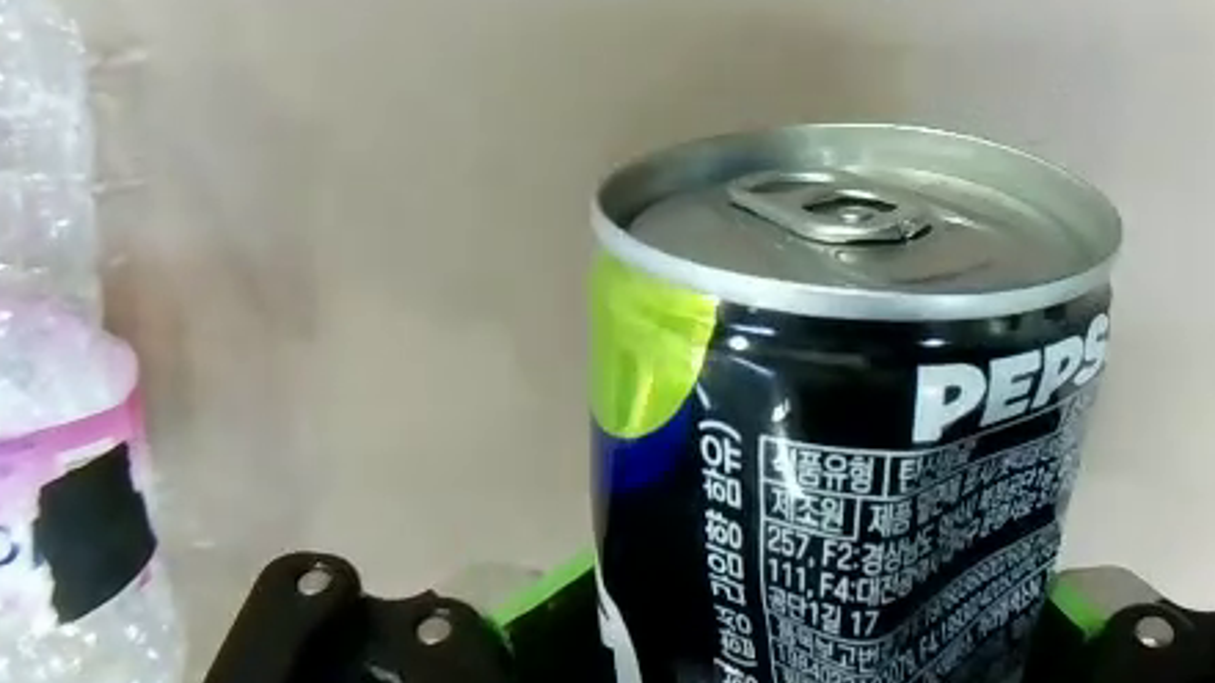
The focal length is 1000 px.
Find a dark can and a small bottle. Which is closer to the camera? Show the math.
Dark can: pixel (849, 331), depth: about 7.8 cm
Small bottle: pixel (4, 530), depth: about 11.3 cm
Depths: 7.8 < 11.3
Closer to the camera: dark can
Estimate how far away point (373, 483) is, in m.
0.161
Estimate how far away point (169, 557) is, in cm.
16.8
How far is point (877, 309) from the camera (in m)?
0.078
